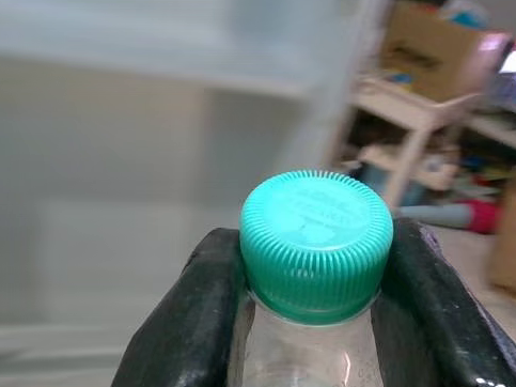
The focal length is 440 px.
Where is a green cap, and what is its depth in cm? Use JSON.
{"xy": [316, 228], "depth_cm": 8.1}
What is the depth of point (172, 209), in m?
0.397
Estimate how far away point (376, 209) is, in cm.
8.7
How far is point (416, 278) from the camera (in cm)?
7.4
